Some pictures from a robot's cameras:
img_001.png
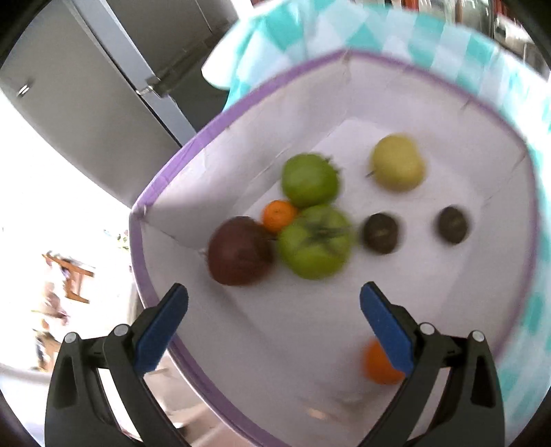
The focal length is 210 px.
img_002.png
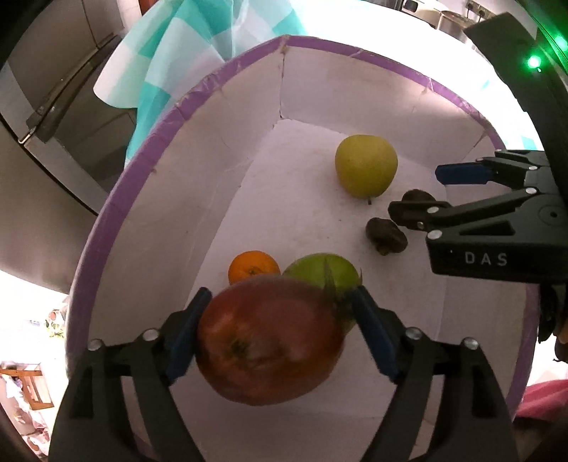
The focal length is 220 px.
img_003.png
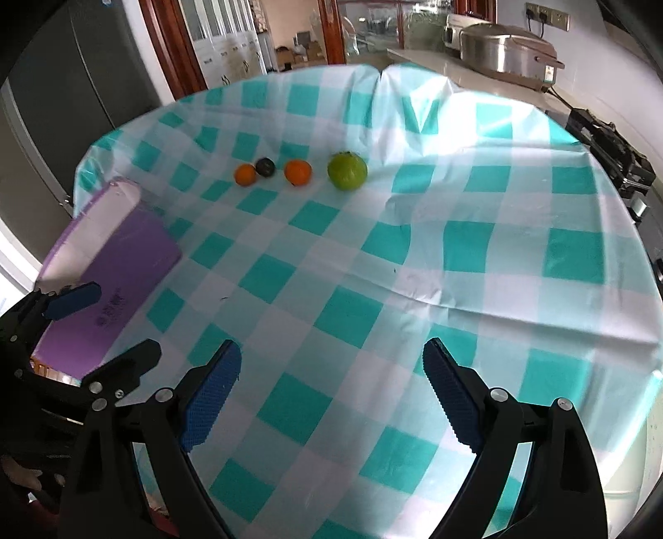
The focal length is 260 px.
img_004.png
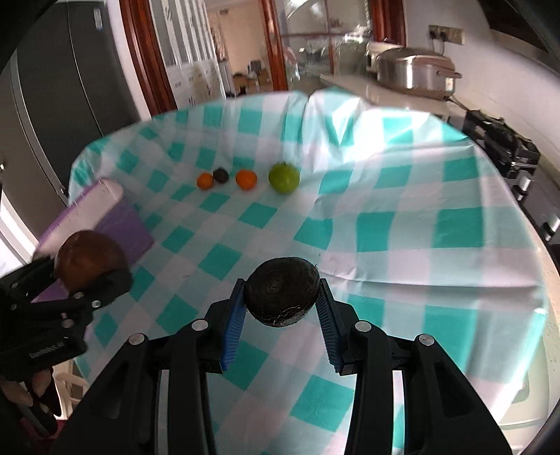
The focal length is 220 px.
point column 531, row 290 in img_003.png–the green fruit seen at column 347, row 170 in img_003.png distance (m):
0.284
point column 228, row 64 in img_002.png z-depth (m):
0.122
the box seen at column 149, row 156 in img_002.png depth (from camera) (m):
0.095
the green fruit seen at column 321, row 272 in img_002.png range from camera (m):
0.128
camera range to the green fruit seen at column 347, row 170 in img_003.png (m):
0.346
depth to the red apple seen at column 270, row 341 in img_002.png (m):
0.075
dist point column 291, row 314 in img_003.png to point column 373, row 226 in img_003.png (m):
0.157
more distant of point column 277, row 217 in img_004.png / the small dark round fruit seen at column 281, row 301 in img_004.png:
point column 277, row 217 in img_004.png
